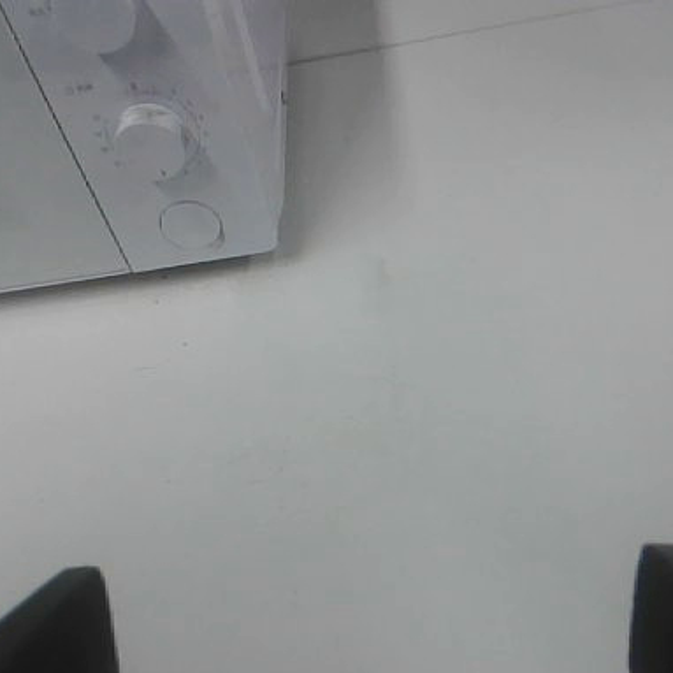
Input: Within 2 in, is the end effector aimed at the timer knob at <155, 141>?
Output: No
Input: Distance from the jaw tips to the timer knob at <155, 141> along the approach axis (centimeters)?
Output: About 36.0 cm along the axis.
